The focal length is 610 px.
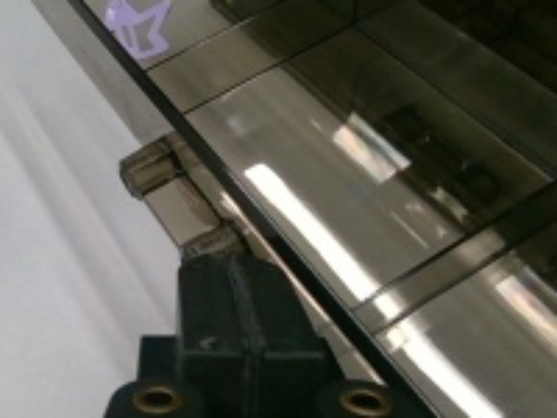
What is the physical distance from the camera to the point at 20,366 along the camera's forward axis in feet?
0.473

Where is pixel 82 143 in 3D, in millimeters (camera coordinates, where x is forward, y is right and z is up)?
(193, -64, 22)

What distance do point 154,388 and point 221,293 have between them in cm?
2.1

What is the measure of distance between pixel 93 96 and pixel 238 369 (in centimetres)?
15.9

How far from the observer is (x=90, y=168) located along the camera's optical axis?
186 millimetres

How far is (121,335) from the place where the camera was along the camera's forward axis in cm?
15.1

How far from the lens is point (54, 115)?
7.88 inches

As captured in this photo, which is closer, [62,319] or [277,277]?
[277,277]

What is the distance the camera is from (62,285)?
0.160m

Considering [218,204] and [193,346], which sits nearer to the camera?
[193,346]

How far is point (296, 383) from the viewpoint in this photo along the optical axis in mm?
71

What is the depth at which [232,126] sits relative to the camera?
0.608 feet

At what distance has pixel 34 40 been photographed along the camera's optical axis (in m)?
0.224

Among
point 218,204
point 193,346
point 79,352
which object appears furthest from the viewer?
point 79,352

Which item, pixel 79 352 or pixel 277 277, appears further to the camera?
pixel 79 352

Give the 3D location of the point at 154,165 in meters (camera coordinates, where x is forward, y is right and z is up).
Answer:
(0.102, -0.021, 0.007)

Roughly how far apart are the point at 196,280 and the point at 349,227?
0.279 feet

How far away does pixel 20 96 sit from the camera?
206mm

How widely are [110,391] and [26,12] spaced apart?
0.167 metres

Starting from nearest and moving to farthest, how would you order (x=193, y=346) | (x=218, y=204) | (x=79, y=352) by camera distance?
(x=193, y=346), (x=218, y=204), (x=79, y=352)

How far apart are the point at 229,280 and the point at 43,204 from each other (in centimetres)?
11.1

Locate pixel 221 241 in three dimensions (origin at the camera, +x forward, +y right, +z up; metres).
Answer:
(0.098, -0.009, -0.005)

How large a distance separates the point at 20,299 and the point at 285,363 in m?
0.112
